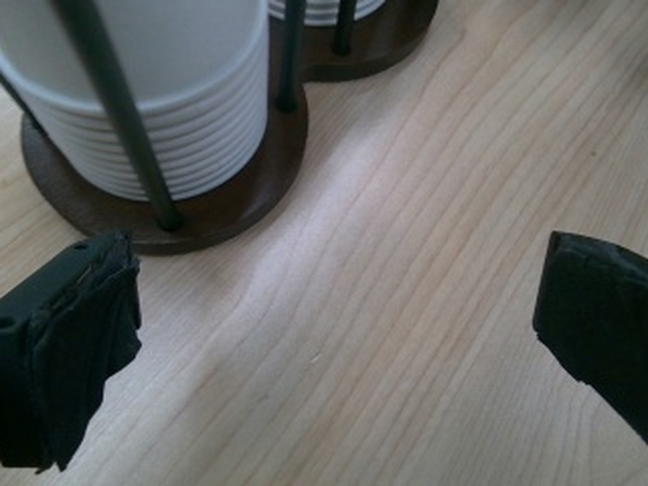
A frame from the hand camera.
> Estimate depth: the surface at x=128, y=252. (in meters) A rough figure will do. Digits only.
0.09
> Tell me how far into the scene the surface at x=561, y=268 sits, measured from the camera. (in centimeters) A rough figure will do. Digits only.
9
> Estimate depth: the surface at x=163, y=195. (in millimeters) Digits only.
121
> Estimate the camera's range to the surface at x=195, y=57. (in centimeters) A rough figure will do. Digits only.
10
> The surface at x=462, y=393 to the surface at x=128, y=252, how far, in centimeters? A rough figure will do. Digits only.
11
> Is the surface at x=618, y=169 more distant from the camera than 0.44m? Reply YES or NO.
NO.
